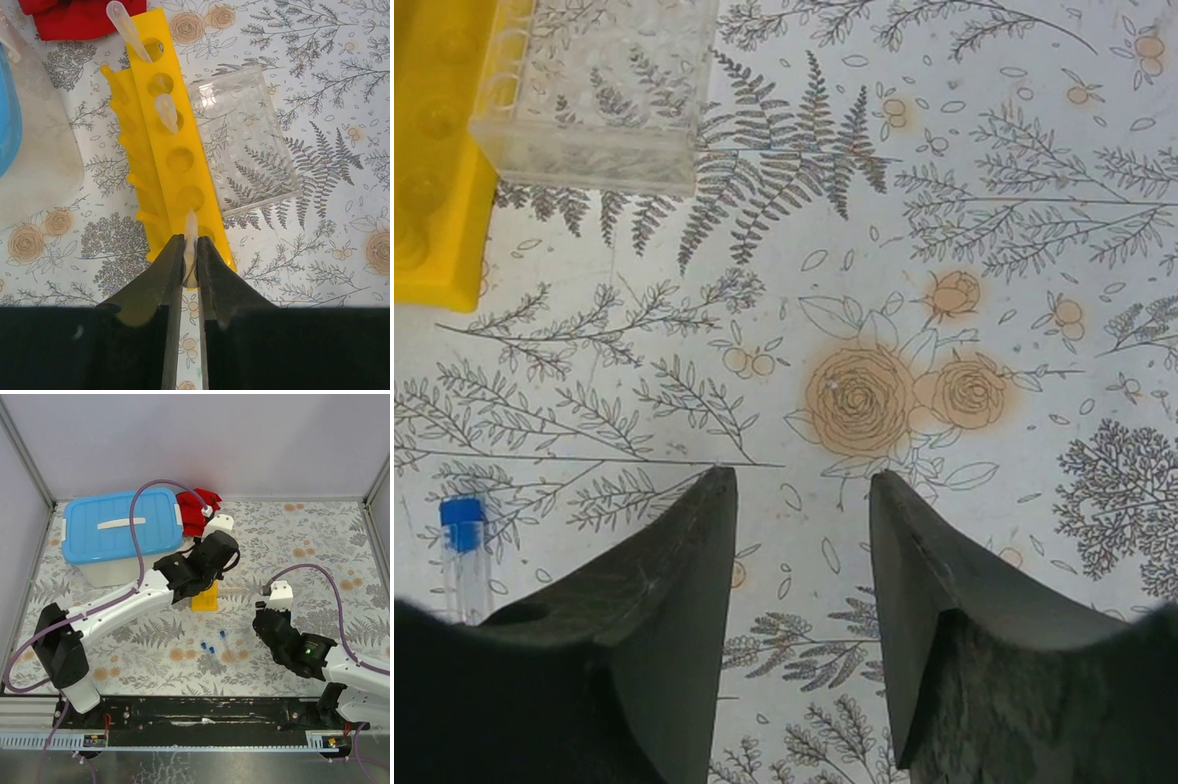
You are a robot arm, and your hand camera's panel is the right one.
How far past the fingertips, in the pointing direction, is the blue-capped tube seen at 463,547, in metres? 0.031 m.
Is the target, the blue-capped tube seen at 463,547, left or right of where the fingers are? Left.
